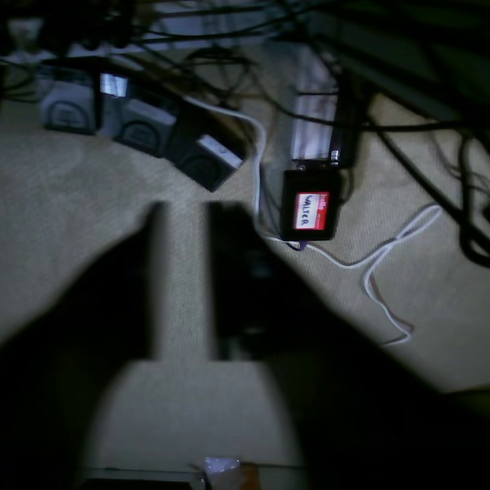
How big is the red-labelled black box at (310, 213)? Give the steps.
Actual span ≈ 12.7 cm
Edge pixels: (310, 169), (310, 240)
Span in pixels = 240 − 169 = 71 px
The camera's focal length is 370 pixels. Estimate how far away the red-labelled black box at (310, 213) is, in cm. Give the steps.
Distance from the camera = focal length × actual span / span in pixels = 370 × 12.7 / 71 = 66.2 cm
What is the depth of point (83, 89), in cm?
57.8
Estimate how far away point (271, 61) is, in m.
0.562
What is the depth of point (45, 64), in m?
0.557
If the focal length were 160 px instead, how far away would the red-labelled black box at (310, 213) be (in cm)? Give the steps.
Distance from the camera = focal length × actual span / span in pixels = 160 × 12.7 / 71 = 28.6 cm
